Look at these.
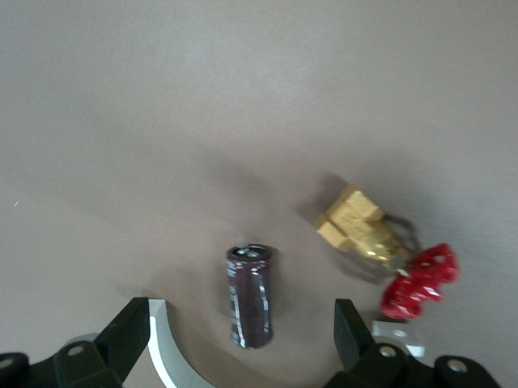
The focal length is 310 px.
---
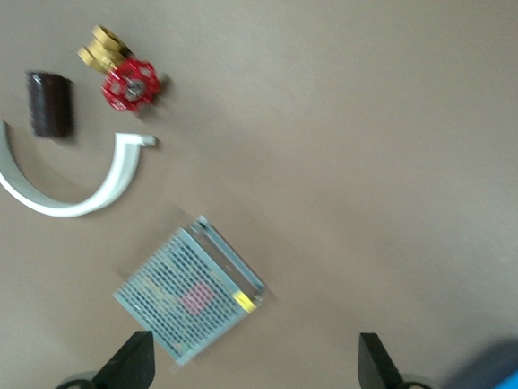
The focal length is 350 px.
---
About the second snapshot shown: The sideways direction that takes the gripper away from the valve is right.
